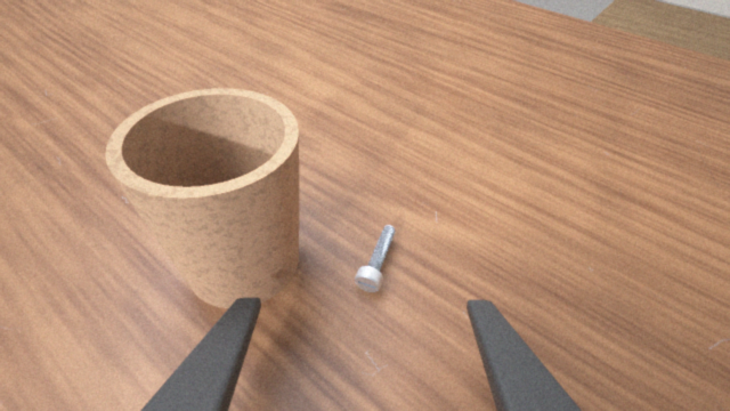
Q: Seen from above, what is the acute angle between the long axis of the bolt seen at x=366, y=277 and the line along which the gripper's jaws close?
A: 71 deg.
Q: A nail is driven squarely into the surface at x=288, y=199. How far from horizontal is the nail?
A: 4 deg.
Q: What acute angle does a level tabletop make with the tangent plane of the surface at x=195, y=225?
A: 86 deg.
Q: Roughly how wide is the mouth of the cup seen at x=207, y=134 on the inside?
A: 4 cm.
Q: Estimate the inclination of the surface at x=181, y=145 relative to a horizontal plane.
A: 86 deg.
